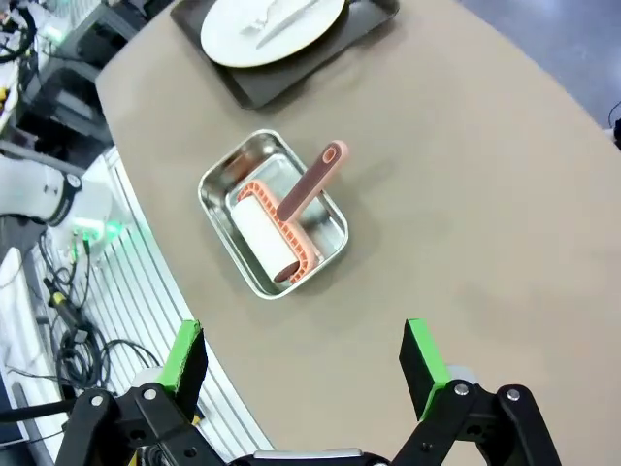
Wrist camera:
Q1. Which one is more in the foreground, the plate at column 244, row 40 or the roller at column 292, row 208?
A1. roller

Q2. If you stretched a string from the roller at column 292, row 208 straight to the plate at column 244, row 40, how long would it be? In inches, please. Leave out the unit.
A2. 13.2

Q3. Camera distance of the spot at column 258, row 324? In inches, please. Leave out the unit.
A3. 16.9

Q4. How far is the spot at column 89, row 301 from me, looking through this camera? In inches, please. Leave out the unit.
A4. 28.1

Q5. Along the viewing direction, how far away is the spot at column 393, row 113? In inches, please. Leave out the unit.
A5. 16.7

